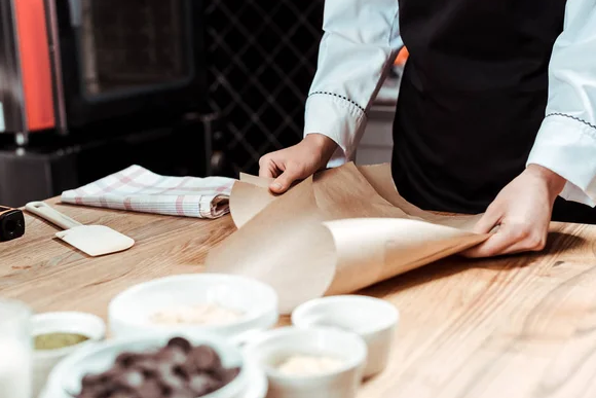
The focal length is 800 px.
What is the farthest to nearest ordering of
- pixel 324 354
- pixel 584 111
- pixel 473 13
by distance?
pixel 473 13
pixel 584 111
pixel 324 354

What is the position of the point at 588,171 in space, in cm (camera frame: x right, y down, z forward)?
(41, -4, 114)

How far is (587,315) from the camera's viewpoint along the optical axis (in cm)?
90

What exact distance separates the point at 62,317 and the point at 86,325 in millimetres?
27

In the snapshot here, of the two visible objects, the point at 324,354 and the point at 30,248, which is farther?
the point at 30,248

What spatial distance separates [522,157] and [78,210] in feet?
2.61

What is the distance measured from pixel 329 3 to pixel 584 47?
543mm

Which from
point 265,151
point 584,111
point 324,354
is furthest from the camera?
point 265,151

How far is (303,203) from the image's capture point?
1148mm

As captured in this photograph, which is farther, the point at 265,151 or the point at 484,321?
the point at 265,151

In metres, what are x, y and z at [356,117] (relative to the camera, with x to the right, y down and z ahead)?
(0.11, -0.15, 1.48)

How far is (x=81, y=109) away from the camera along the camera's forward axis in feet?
6.72

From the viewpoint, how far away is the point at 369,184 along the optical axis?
1287mm

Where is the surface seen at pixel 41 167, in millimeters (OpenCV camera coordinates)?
(-617, -77, 1914)

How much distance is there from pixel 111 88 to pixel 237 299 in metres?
1.50

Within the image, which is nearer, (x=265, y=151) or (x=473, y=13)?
(x=473, y=13)

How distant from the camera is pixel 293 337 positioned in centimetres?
69

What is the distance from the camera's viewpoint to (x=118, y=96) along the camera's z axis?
2.17m

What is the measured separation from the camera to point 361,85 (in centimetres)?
150

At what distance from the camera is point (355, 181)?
1278 mm

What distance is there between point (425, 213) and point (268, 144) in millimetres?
1617

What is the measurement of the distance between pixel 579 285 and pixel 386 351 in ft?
1.20

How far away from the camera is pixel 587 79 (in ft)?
3.78
